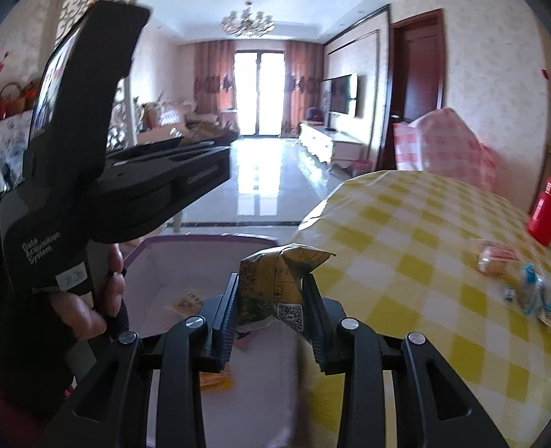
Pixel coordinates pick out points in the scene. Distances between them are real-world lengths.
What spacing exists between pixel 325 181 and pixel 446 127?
193.9cm

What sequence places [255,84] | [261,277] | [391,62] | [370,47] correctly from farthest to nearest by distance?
[255,84] → [370,47] → [391,62] → [261,277]

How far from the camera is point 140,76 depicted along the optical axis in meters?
2.58

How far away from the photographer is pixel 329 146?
3054 mm

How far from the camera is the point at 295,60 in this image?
4.19 meters

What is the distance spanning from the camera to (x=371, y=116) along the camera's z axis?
263.8 cm

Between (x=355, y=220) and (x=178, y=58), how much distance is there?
564.0 cm

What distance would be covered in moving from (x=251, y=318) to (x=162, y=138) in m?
2.74

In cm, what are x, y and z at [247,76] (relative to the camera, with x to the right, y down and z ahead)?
(-62.6, -334.8, 432.5)

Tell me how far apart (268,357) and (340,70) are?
14.895 ft

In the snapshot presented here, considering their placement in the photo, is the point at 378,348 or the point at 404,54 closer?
the point at 378,348

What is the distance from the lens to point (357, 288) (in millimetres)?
253

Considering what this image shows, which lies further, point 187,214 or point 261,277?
point 187,214

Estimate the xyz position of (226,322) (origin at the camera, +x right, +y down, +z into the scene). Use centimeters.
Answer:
(-1.9, 3.9, 8.2)

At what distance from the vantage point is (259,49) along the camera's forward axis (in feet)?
13.11

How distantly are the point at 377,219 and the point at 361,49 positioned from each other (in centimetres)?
353.7

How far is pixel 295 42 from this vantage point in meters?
3.94

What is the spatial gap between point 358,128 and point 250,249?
3357 millimetres

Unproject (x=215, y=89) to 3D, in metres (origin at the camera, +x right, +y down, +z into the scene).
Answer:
(-1.360, -3.060, 4.355)

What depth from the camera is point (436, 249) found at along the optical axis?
0.32 m

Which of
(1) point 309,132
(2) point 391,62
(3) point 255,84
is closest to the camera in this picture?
(2) point 391,62

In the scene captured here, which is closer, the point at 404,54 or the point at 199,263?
the point at 199,263

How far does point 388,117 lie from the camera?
7.362 feet
